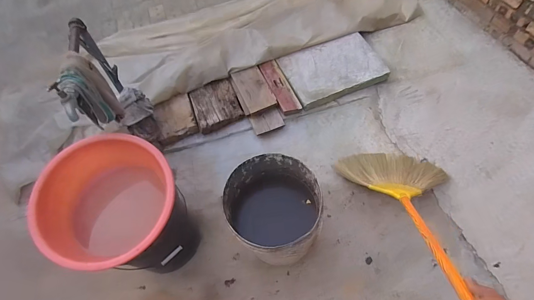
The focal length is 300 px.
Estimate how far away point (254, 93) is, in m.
1.37
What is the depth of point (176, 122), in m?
1.32
